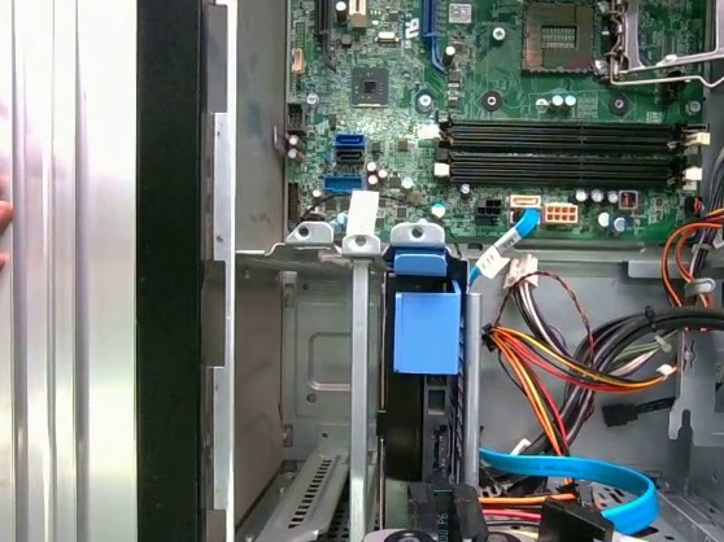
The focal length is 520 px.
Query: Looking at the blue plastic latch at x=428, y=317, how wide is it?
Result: 2 centimetres.
